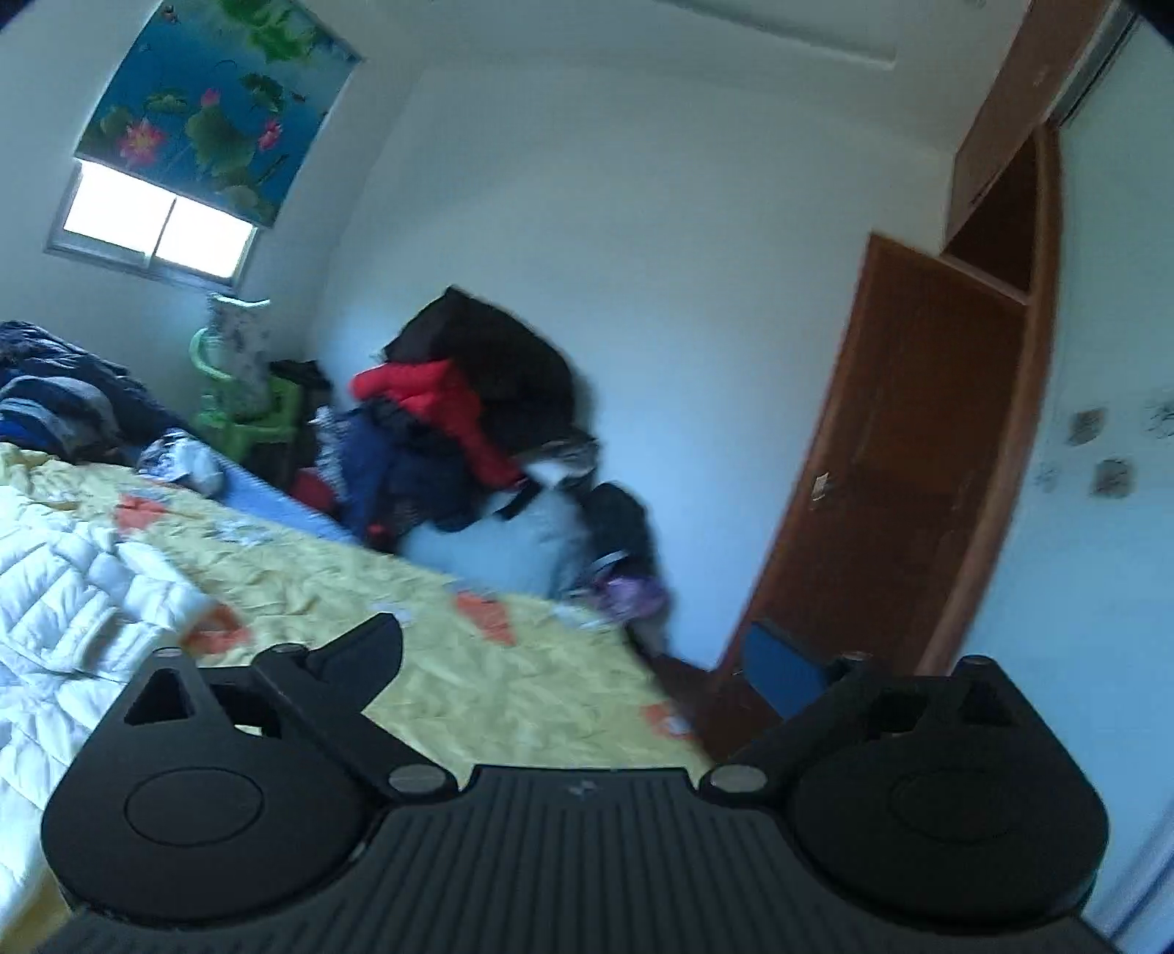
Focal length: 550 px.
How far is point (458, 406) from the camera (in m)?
1.74
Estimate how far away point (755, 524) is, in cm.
210.4
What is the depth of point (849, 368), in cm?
201.6
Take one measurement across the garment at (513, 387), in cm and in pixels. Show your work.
Real span ≈ 74.4 cm
Endpoints: (418, 313), (571, 433)
Span in the image = √((571 - 418)² + (433 - 313)²) = 194 px
